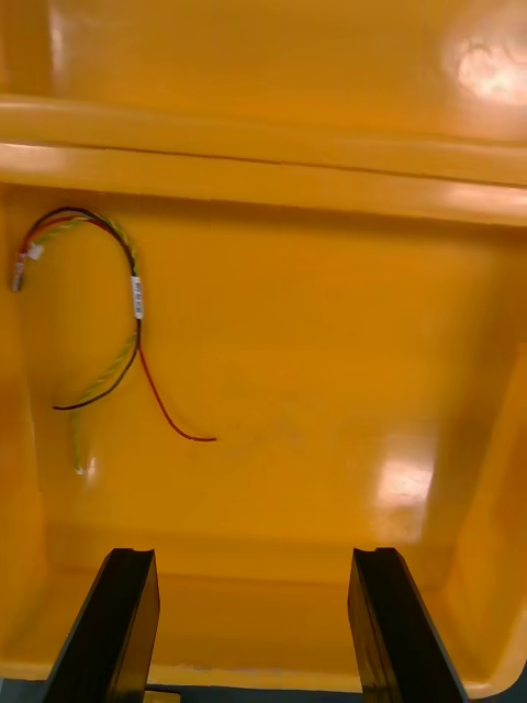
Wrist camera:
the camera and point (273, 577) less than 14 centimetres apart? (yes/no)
No

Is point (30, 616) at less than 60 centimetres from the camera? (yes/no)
Yes

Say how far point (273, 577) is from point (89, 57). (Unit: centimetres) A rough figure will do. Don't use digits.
Thirty-five centimetres

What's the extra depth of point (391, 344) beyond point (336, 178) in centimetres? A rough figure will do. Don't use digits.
Nine centimetres

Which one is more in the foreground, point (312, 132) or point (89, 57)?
Point (312, 132)

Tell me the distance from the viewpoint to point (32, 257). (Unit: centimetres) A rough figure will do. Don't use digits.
Twenty-three centimetres

